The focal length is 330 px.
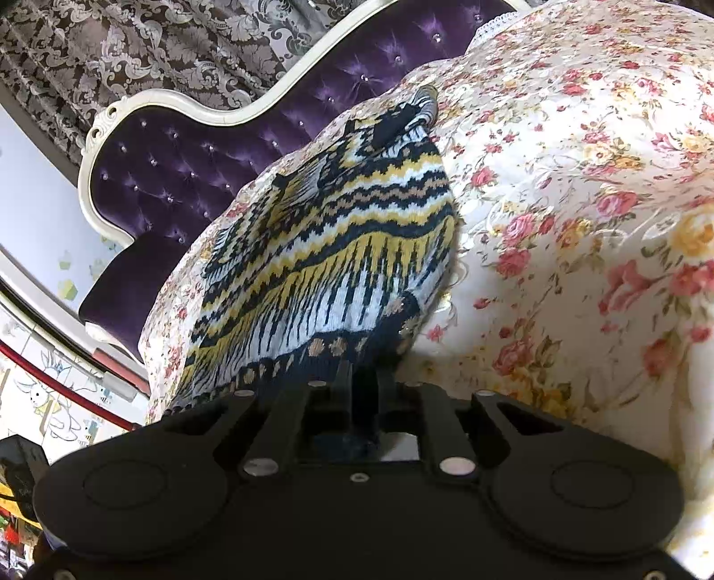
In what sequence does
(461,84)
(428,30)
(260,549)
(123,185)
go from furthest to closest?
(123,185) → (428,30) → (461,84) → (260,549)

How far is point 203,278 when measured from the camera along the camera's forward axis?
515 mm

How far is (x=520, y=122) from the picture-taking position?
0.249 m

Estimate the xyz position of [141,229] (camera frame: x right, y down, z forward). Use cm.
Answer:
(-64.9, -18.7, 81.2)

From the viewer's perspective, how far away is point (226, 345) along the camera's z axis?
30.4 cm

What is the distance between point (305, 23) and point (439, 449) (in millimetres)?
808

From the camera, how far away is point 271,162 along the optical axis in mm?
792

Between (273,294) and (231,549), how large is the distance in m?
0.255

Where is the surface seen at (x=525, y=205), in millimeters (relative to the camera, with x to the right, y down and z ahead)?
(112, -59, 203)

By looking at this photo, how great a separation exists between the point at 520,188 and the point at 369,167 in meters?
0.160

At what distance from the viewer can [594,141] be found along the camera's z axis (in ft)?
0.645

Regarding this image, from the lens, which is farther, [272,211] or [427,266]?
[272,211]

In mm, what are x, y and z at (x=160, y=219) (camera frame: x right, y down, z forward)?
(-587, -214, 827)

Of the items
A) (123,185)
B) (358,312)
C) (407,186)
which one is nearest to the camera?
(358,312)

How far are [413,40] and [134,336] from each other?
3.082 ft

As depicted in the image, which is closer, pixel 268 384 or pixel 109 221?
pixel 268 384

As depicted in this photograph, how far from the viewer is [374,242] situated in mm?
236

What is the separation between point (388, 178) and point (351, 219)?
0.204 ft

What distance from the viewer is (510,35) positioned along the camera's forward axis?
416 mm

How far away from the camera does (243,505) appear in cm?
4.5

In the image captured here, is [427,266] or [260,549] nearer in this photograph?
[260,549]

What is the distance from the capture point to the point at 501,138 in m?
0.255

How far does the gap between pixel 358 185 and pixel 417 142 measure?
0.247 ft
